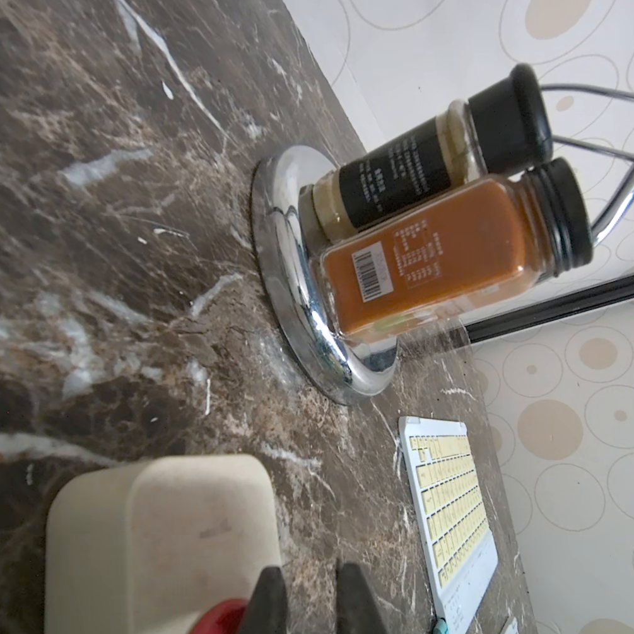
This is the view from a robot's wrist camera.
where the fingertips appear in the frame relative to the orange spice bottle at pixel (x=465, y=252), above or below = below
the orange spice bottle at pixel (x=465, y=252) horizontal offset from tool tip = 6.4 centimeters right
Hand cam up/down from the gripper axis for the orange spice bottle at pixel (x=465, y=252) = up
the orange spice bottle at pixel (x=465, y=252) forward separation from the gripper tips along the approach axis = 10.6 centimeters
